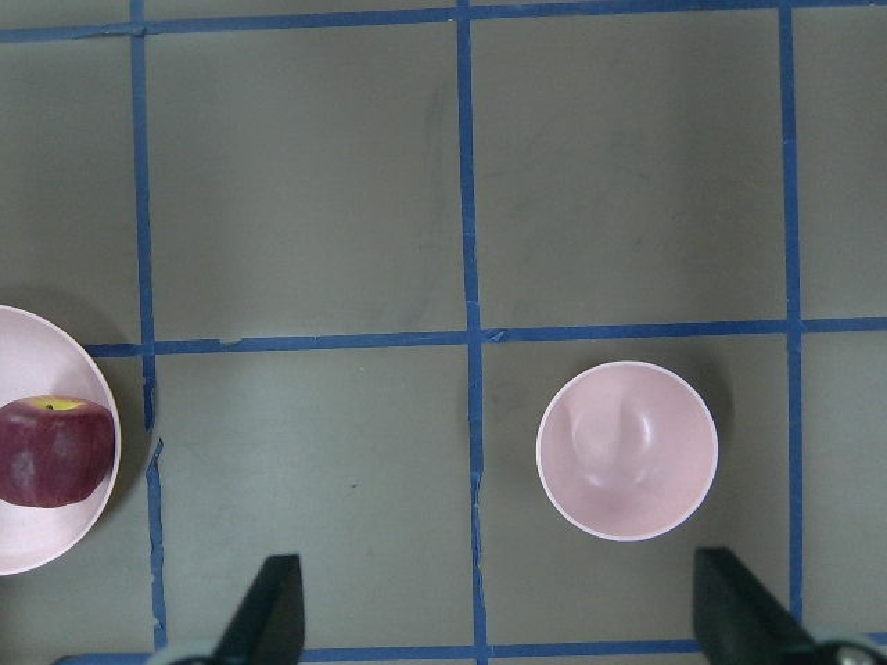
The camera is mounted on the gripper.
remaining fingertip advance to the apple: 24.2 cm.
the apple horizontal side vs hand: Left.
